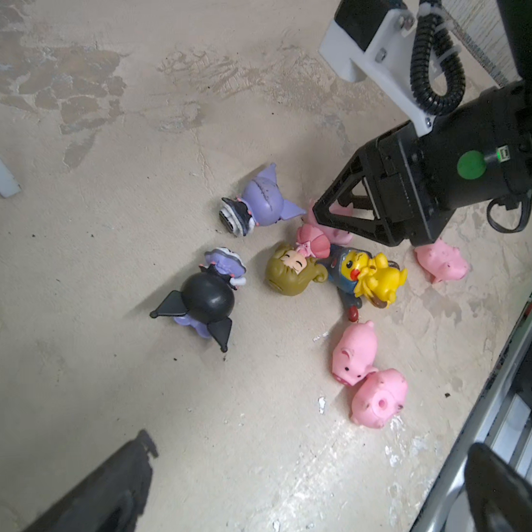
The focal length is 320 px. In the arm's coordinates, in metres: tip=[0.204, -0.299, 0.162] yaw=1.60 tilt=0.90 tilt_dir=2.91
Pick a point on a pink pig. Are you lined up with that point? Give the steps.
Pink pig: pixel (379, 400)
Spot straight below the gripper: (239, 439)
Gap right in the picture ~ 0.098 m
Gap up in the picture ~ 0.024 m
Picture right, in the arm's axes = (cos(yaw), sin(yaw)) = (cos(1.60), sin(1.60)) = (-0.029, 1.000)
Picture up, in the arm's axes = (-sin(yaw), cos(yaw)) = (-1.000, -0.029)
Move = gap right * picture right + gap up * picture up = 0.098 * (-0.029, 1.000) + 0.024 * (-1.000, -0.029) = (-0.027, 0.097) m
Target = tip + move = (0.204, -0.299) + (-0.027, 0.097) = (0.177, -0.202) m
Distance to move = sqrt((-0.027)**2 + 0.097**2) = 0.101 m
Lined up (within 0.02 m)? 0.101 >= 0.02, so no
